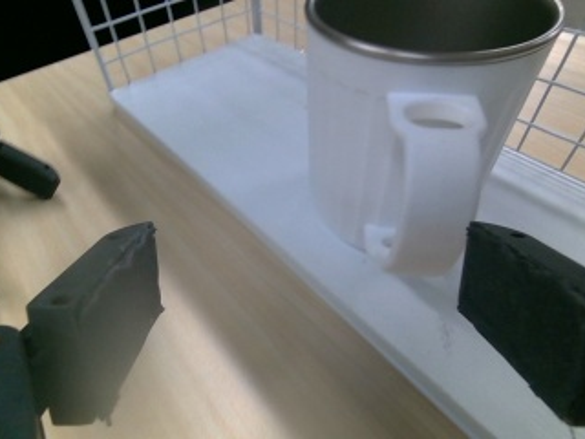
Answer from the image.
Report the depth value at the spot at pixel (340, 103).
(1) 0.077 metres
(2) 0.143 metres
(2)
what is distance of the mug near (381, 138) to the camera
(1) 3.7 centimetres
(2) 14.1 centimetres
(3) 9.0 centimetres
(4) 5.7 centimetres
(2)
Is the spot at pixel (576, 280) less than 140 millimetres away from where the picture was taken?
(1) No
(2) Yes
(2)
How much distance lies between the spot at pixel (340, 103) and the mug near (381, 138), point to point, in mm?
19 millimetres
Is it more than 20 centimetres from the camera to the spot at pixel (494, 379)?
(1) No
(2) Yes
(1)
